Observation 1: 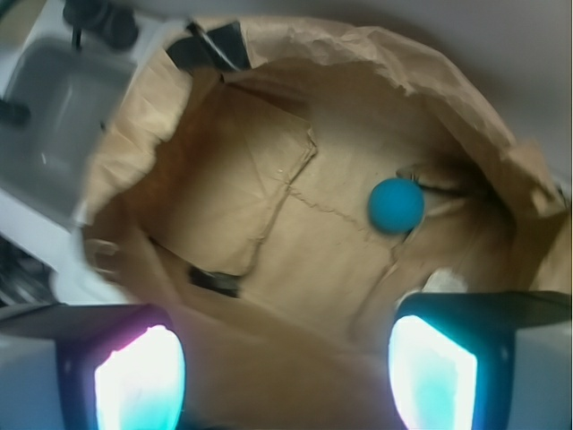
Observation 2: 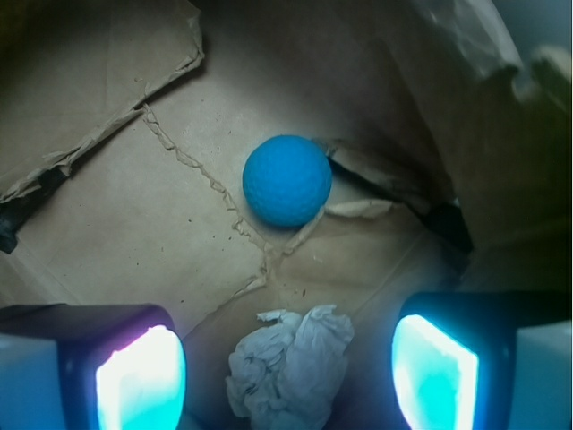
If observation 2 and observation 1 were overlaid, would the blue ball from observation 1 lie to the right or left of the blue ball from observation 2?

Right

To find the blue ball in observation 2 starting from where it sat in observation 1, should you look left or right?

Left

